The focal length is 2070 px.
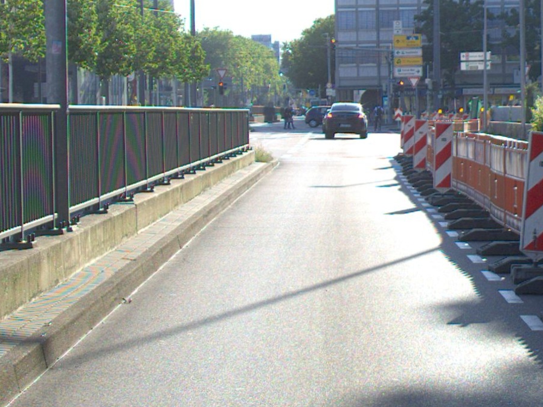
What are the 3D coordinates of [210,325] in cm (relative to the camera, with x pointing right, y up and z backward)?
(-41, -83, -1419)

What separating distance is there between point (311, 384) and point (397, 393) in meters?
0.54

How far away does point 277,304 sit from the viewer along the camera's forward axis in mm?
15693

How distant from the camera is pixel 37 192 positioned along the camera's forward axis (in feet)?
48.8

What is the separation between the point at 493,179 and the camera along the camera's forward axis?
29409mm

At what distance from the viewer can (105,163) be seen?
62.7ft

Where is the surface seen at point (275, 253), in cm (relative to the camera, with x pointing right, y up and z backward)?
(4, -50, -2070)

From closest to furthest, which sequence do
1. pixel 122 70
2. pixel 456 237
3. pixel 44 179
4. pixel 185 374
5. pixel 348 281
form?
1. pixel 185 374
2. pixel 44 179
3. pixel 348 281
4. pixel 456 237
5. pixel 122 70

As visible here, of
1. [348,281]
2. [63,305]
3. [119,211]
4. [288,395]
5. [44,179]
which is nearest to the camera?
[288,395]

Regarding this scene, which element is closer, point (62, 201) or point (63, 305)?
point (63, 305)

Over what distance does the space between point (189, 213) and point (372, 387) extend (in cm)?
1400

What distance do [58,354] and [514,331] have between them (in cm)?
351

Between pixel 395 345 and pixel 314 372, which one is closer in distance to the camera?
pixel 314 372

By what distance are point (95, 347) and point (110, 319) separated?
1328 millimetres

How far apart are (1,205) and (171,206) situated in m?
10.2

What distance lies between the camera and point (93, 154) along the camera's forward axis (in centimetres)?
1818

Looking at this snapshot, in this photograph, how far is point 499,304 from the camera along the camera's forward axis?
15765 millimetres

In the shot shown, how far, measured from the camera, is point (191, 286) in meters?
17.2

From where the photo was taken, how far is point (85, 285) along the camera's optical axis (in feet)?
50.8

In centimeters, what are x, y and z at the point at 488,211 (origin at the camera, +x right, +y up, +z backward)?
(287, -10, -2734)

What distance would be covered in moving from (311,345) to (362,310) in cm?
224

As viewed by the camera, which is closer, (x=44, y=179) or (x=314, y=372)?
(x=314, y=372)

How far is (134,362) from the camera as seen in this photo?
40.1 ft
